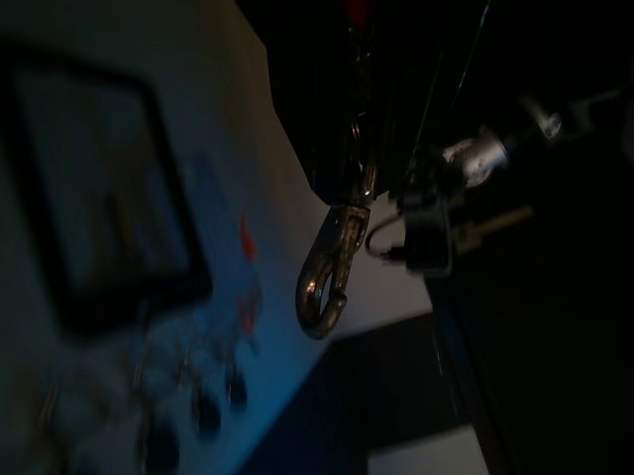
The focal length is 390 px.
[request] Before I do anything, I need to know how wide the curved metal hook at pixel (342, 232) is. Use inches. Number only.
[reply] 0.4
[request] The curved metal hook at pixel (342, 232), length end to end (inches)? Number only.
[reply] 1.3
